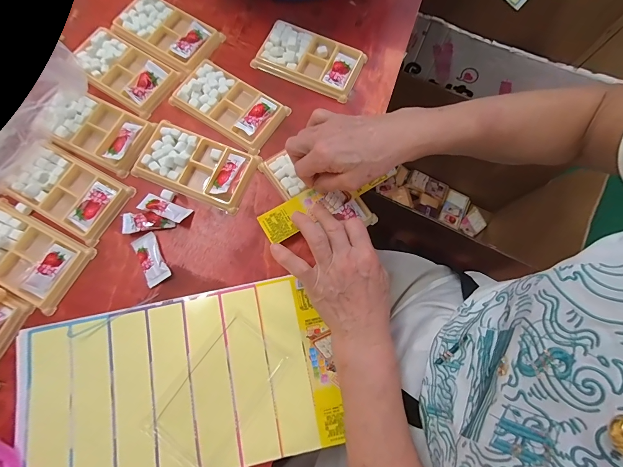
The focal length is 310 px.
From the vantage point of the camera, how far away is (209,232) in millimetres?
357

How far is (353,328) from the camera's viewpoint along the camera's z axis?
28.5 centimetres

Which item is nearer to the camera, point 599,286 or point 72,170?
point 599,286

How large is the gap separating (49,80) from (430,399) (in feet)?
1.809

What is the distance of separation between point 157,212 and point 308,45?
29.7 cm

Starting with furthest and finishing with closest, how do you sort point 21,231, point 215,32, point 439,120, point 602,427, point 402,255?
1. point 402,255
2. point 215,32
3. point 21,231
4. point 439,120
5. point 602,427

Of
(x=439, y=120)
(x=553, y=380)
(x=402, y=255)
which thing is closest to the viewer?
(x=553, y=380)

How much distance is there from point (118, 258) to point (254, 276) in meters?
0.157

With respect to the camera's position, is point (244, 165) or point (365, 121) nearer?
point (365, 121)

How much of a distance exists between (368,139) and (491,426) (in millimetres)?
240

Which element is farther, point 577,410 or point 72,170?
point 72,170

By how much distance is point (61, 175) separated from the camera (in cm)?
36.2

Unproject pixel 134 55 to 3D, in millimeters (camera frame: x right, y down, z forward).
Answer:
(-236, -238, 408)

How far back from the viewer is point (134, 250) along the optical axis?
0.348 meters

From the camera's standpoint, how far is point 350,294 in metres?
0.290

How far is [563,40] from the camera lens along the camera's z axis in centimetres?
80.6

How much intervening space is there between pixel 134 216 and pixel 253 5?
13.30 inches

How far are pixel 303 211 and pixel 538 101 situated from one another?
0.257 meters

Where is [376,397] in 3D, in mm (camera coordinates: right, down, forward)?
(55, 140, 261)

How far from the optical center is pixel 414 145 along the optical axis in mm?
287

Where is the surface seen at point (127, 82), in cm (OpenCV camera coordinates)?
(-23.7, -19.4, 39.5)

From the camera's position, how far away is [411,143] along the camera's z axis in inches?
11.29

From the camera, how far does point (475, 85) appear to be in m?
0.658
